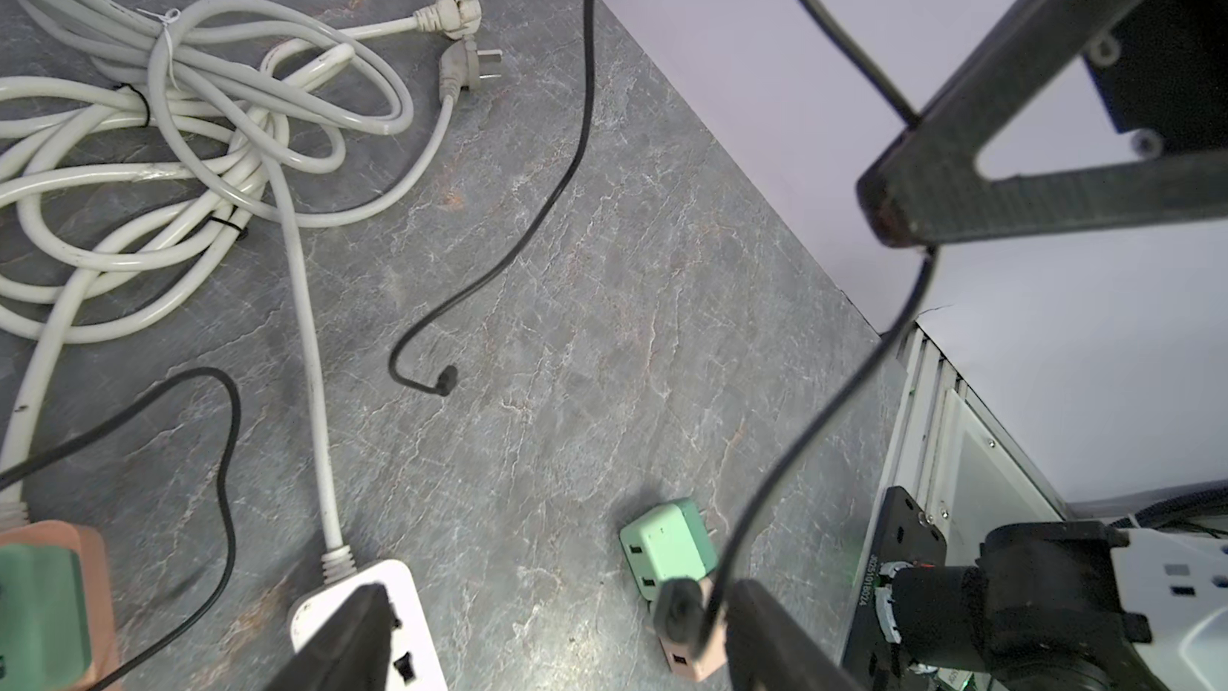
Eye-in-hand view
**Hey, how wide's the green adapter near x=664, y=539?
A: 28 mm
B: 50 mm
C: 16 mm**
B

